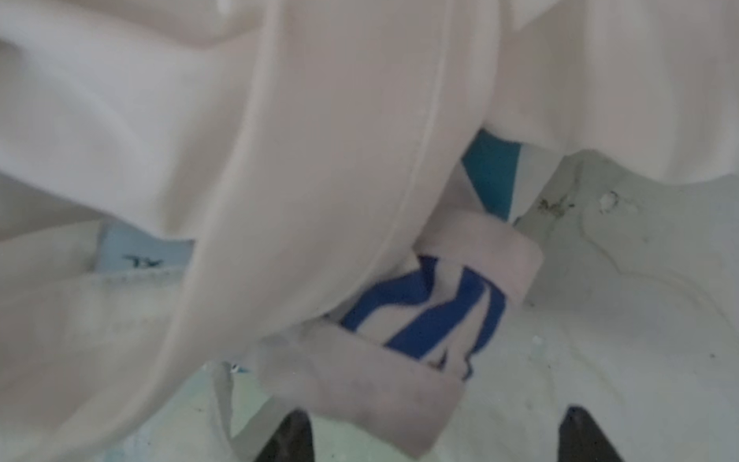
Any idea how far the cloth at [426, 317] is from the spot at [483, 242]? 1.8 centimetres
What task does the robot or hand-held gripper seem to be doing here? Probably picking up or sorting laundry
which one closer to camera, the spot at [90, 8] or the cloth at [426, 317]? the spot at [90, 8]
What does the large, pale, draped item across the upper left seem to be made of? Fabric
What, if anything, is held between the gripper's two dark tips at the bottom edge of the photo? Nothing is held between the gripper's tips.
Can you see whether the spot at [483, 242] or the spot at [109, 83] is farther from the camera? the spot at [483, 242]
